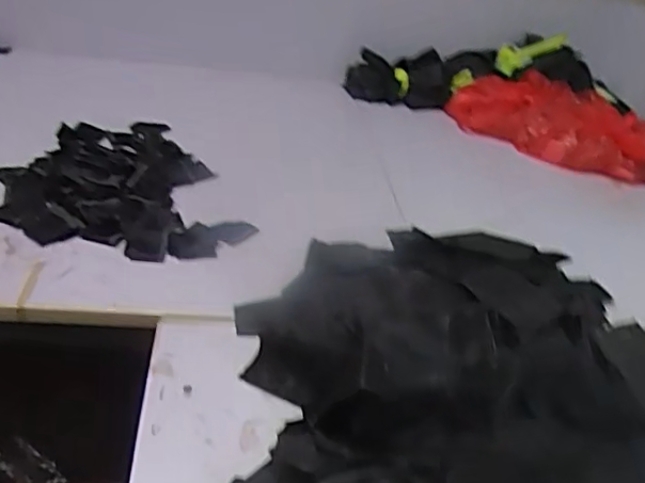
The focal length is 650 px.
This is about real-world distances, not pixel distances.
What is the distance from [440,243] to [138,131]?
0.568 metres

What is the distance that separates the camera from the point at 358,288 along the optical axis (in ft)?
2.110

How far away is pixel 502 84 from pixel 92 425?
1.002m

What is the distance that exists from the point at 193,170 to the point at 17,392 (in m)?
0.473

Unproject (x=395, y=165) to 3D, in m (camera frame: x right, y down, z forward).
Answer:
(0.156, -0.161, 1.393)

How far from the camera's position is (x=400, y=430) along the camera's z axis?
0.503m

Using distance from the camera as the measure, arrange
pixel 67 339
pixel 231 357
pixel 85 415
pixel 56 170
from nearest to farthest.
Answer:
pixel 231 357
pixel 67 339
pixel 56 170
pixel 85 415

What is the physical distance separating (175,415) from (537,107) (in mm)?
997

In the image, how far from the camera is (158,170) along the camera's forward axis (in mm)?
887

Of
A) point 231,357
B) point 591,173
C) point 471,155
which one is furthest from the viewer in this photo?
point 471,155

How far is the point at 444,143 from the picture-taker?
1336 mm

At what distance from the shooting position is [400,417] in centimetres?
49.9

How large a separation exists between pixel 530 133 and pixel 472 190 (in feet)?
0.525

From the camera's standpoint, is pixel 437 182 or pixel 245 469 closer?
pixel 245 469

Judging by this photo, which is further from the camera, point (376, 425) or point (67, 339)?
point (67, 339)

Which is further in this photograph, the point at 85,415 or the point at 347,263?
the point at 85,415

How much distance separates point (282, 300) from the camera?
2.197 ft

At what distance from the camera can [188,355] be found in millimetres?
594

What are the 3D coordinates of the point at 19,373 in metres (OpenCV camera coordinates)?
(-0.481, 0.211, 1.024)

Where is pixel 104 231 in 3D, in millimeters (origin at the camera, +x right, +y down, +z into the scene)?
(-256, -11, 760)

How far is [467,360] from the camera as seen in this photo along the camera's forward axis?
55.3 cm

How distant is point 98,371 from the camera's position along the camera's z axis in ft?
3.321

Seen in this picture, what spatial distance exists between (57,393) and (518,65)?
109.8 cm
